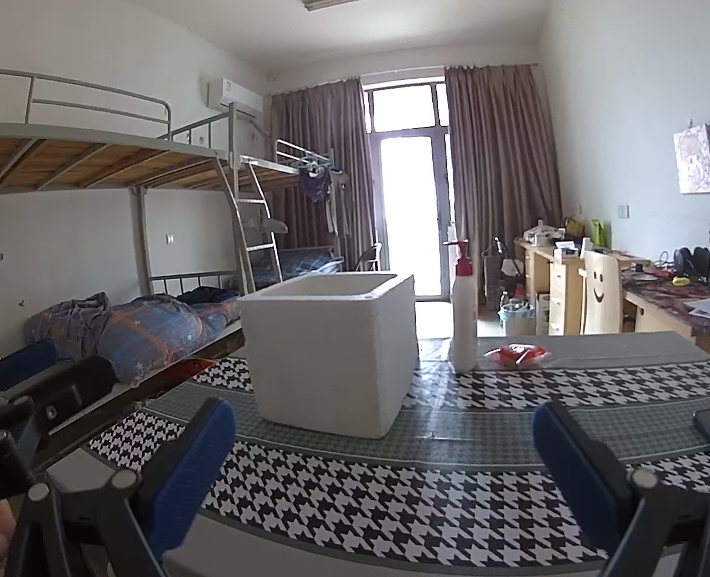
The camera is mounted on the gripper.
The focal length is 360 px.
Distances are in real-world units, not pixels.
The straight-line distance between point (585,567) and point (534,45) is 467 centimeters.
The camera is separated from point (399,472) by 31 centimeters.
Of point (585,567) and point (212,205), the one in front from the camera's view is point (585,567).
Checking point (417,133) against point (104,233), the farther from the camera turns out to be point (417,133).
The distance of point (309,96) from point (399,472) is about 450 centimeters.
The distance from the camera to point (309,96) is 398 centimeters.
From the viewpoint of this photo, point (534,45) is 312 centimeters away.
